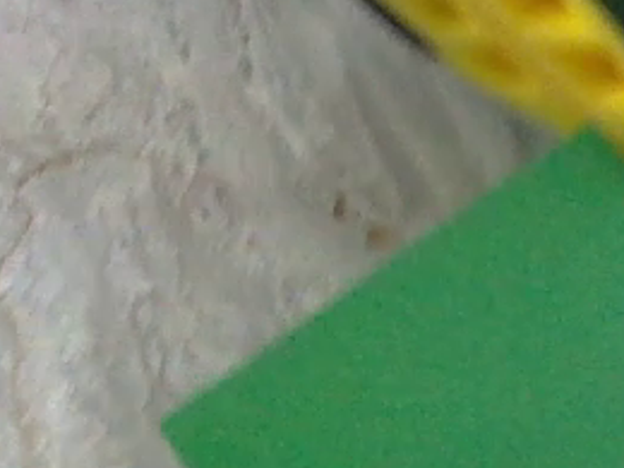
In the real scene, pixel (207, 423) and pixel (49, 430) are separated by forty-eight millimetres, point to point.
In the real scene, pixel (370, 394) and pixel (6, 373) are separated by sixty-four millimetres, point to point.
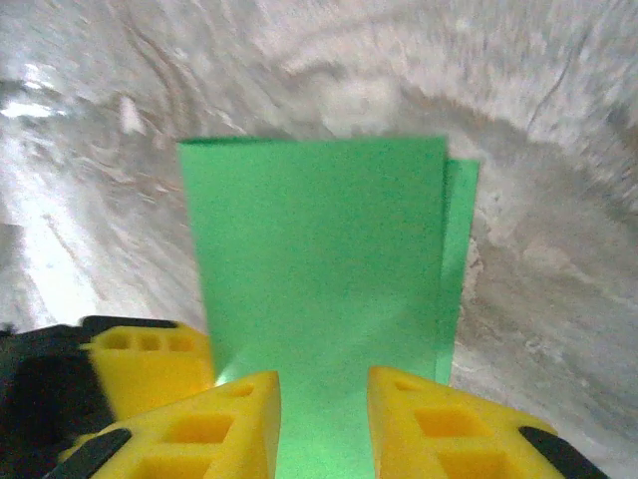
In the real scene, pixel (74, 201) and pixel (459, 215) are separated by two hundred eighty-five millimetres, point to point.
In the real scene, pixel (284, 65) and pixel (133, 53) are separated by ninety-five millimetres, point to point.
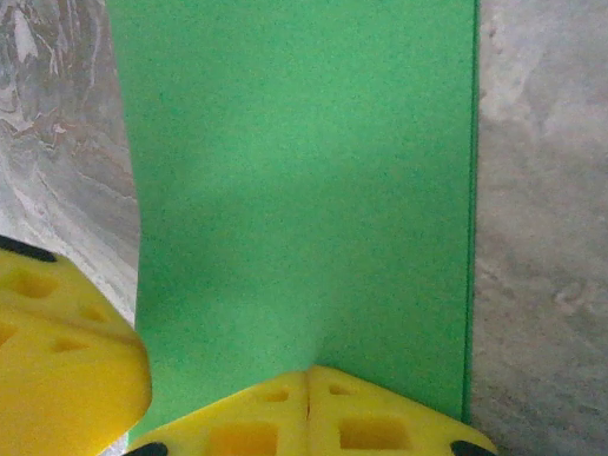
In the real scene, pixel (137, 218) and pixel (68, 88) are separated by fifty-two millimetres, point to point.
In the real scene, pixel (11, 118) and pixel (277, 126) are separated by one hundred sixty-nine millimetres, point to point.
